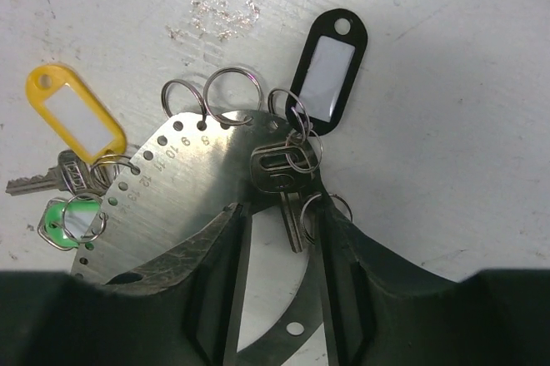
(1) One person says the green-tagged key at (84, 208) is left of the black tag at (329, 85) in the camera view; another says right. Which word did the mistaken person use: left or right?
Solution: Right.
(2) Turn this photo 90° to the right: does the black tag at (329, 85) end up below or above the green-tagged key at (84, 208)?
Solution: Below.
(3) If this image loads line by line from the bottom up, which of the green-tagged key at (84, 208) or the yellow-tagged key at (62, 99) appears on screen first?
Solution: The green-tagged key.
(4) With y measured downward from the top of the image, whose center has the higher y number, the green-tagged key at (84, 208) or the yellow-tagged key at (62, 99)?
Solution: The green-tagged key.
